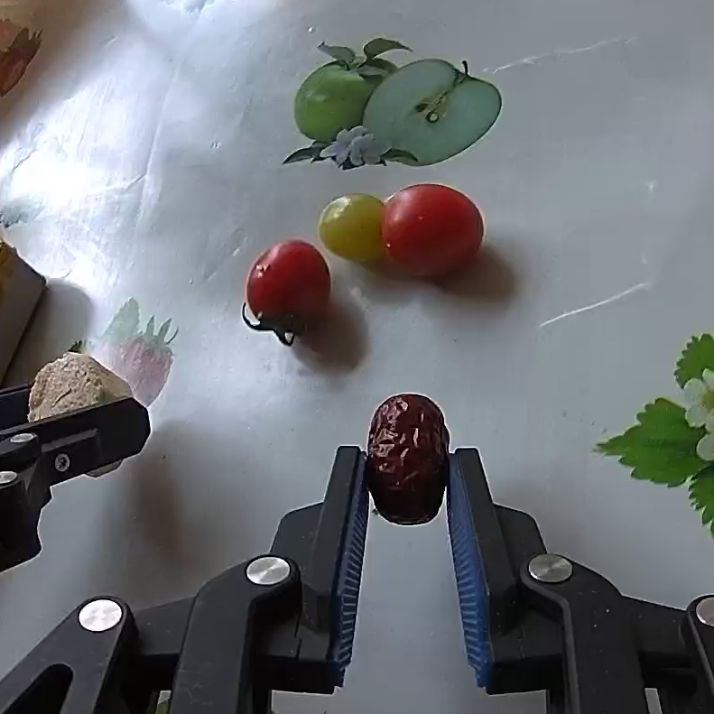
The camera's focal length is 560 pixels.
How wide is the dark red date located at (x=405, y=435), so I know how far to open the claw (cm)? 1.7 cm
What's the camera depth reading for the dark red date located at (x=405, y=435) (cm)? 11.9 cm
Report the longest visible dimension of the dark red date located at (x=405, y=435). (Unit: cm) 2.9 cm
